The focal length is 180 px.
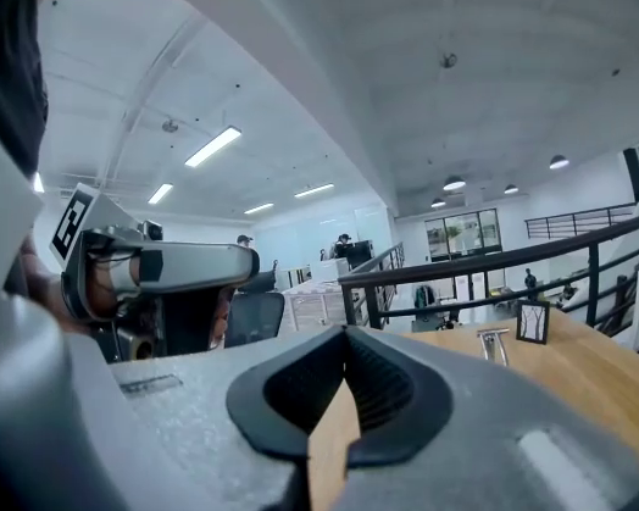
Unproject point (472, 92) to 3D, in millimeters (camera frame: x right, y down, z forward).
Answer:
(2569, -2785, 1739)

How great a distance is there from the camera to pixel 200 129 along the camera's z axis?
2592mm

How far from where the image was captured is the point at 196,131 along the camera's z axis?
8.492 ft

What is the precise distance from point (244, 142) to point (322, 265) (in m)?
3.02

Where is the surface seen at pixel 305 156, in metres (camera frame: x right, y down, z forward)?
(-0.396, -2.404, 4.126)

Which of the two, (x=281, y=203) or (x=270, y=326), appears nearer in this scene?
(x=270, y=326)

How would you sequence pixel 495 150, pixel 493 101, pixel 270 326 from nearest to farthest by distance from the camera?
pixel 270 326
pixel 493 101
pixel 495 150

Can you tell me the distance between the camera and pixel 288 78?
75.5cm

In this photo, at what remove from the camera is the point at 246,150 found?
3.56 m

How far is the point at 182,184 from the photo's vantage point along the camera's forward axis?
4.42m

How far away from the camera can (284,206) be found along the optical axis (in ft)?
20.56

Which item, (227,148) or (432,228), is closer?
(227,148)

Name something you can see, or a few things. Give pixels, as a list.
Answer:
- lamp (493,343)

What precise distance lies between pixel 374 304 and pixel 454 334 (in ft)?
1.48

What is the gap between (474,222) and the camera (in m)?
5.37

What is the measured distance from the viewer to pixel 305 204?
19.684 ft

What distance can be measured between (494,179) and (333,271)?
6.87 m

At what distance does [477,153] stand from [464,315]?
19.330 ft
